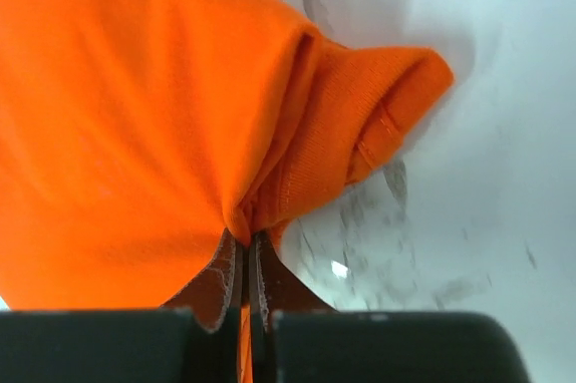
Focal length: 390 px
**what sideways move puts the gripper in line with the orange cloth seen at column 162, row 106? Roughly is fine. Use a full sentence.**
For the fingers to line up with the orange cloth, the hand should shift 3 centimeters to the left.

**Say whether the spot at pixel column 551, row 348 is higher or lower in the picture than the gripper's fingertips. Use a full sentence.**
In the picture, the spot at pixel column 551, row 348 appears lower than the gripper's fingertips.

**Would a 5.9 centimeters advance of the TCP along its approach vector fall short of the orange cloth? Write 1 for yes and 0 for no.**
0

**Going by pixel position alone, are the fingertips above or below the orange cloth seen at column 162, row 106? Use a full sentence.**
In the image, the fingertips are below the orange cloth seen at column 162, row 106.

